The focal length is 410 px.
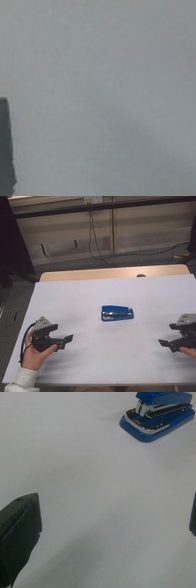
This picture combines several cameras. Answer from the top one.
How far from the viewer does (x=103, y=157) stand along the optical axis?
0.469ft

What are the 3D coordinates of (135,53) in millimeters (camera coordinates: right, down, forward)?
(15, -18, 162)

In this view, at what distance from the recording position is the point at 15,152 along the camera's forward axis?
150 millimetres

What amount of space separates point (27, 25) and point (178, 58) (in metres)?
0.067

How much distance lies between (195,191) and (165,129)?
24 mm

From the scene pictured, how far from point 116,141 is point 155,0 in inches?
2.63

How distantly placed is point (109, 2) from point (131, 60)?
3.3 centimetres

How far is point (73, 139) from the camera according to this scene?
0.487 ft

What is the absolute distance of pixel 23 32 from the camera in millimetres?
176

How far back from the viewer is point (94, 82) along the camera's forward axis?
158 millimetres

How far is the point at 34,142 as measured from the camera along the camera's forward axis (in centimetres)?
15.0

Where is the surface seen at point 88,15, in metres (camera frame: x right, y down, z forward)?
(-0.004, -0.035, 0.175)

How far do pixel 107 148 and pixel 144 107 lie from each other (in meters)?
0.021

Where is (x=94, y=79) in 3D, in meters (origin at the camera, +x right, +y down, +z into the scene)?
(-0.001, -0.007, 0.159)

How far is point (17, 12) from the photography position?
0.597ft

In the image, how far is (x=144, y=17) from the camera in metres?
0.170

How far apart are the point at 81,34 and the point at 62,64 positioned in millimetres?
16

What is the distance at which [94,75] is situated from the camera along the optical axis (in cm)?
16.0
